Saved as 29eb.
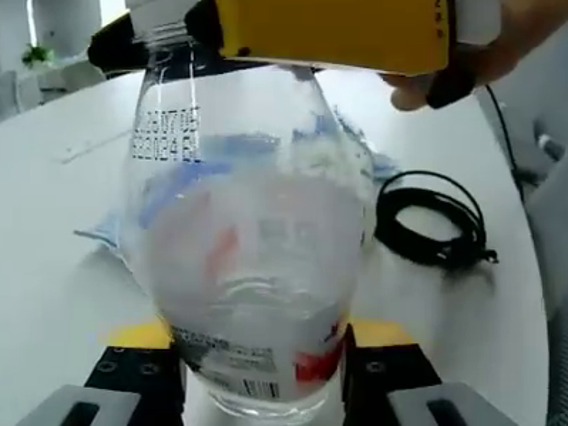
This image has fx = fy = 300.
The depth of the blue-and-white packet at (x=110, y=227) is 0.222 m.
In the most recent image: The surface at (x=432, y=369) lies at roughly 0.073 m from the camera.
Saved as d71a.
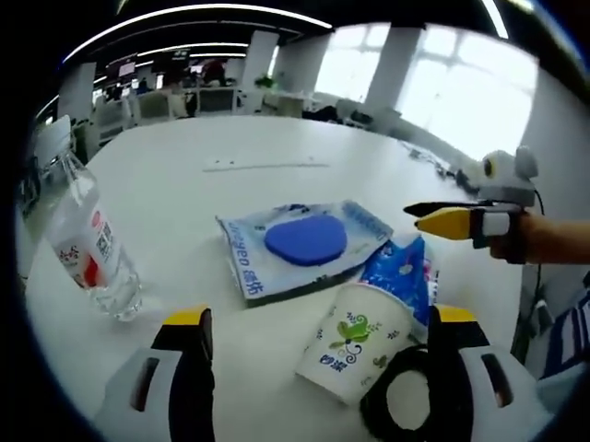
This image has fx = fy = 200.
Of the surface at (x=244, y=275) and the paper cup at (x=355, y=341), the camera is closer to the paper cup at (x=355, y=341).
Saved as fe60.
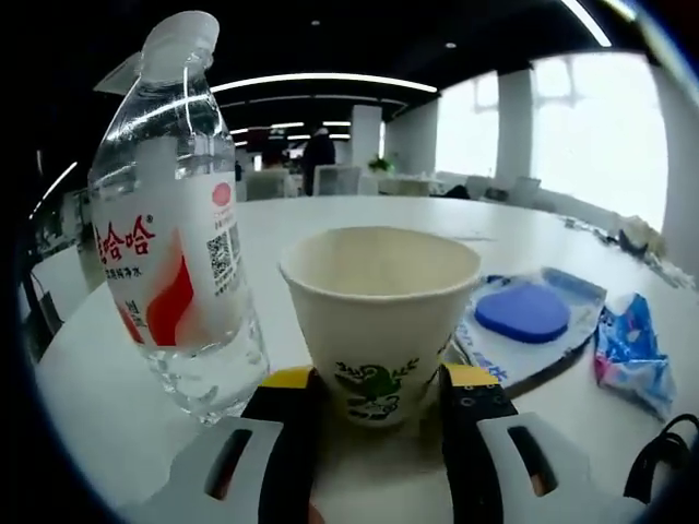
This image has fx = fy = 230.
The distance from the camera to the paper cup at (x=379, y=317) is 0.056 m.
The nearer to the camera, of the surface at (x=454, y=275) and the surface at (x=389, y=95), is the surface at (x=454, y=275).
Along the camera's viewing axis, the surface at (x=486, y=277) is 0.231 m out.
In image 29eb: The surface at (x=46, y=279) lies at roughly 0.183 m from the camera.
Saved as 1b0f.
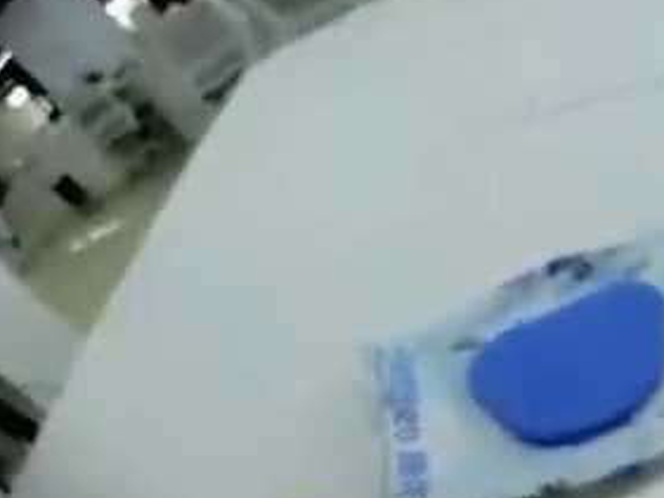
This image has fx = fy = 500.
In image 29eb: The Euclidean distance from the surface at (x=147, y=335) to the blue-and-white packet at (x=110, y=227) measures 0.168 m.
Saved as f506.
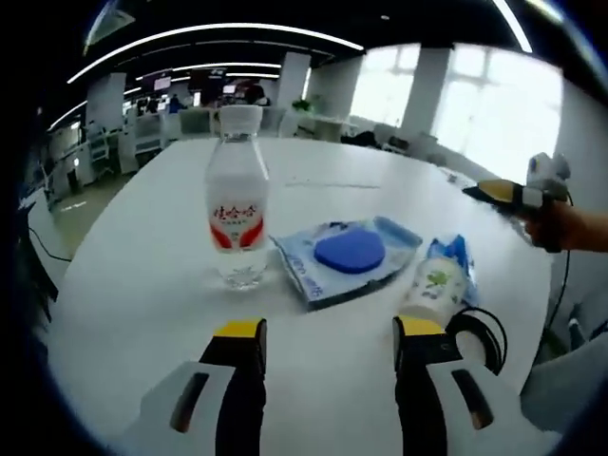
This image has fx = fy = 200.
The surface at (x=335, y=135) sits 2.888 m from the camera.
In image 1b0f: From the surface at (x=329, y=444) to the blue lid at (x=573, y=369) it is 0.141 m.
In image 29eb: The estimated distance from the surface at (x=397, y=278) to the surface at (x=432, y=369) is 0.139 m.
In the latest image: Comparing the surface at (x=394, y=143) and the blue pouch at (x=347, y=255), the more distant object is the surface at (x=394, y=143).
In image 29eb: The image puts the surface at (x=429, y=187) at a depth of 0.309 m.
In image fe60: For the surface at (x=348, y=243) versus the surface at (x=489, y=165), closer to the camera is the surface at (x=348, y=243).
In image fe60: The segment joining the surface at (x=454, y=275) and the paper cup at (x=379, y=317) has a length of 0.052 m.
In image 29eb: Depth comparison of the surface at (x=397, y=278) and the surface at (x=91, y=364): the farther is the surface at (x=397, y=278).
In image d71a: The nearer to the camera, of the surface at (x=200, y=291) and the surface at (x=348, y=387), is the surface at (x=348, y=387).
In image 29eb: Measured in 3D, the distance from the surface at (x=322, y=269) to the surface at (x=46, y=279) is 0.233 m.
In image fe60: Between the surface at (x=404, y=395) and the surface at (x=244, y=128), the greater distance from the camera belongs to the surface at (x=244, y=128).
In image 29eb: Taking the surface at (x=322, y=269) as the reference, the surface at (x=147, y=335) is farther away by 0.023 m.
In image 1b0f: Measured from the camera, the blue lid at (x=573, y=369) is 0.216 m away.
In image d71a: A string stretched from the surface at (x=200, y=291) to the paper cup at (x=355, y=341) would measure 0.147 m.
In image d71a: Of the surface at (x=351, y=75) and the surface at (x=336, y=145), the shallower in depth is the surface at (x=336, y=145).
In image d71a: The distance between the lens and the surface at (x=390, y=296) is 0.131 m.
